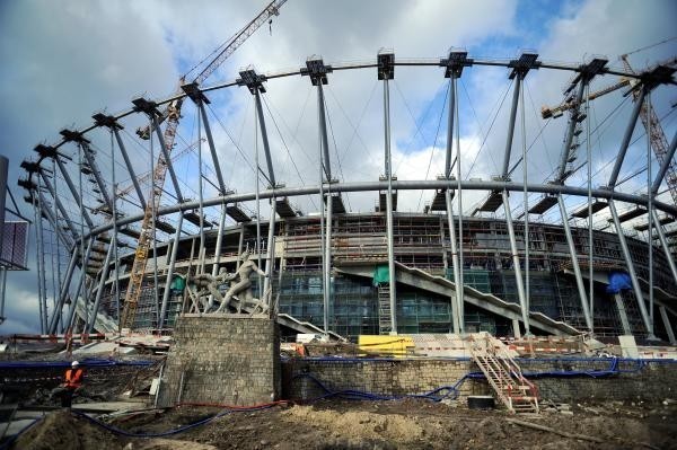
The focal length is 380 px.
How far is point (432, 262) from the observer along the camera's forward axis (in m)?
36.1

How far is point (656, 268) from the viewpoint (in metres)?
41.8

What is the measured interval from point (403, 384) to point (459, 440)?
252 inches

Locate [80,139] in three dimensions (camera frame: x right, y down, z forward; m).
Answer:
(-24.39, -8.11, 35.75)

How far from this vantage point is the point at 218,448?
26.3 feet

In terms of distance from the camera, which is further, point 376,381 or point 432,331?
point 432,331

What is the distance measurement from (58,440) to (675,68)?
4176 cm

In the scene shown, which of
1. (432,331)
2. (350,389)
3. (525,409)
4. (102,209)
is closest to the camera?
(525,409)

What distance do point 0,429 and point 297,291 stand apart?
2918 cm

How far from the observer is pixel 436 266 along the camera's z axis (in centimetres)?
3556

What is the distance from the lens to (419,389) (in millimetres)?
14625

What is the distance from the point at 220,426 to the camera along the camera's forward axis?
9.74 metres

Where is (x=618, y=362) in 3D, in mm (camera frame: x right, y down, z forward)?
(11106, 5452, 14969)

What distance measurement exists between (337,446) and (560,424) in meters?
5.61

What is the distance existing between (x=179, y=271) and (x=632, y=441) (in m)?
41.5

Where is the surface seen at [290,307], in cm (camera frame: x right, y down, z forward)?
(-439, 753, 3456)

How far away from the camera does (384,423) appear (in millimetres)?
9227

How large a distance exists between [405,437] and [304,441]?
7.59 ft

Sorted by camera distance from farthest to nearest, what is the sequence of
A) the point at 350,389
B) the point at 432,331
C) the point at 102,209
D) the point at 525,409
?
the point at 102,209 → the point at 432,331 → the point at 350,389 → the point at 525,409

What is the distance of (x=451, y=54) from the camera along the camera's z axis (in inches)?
1140

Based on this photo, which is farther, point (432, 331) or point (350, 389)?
point (432, 331)

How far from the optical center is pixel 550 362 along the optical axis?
14789 millimetres

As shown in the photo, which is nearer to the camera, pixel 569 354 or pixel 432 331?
pixel 569 354
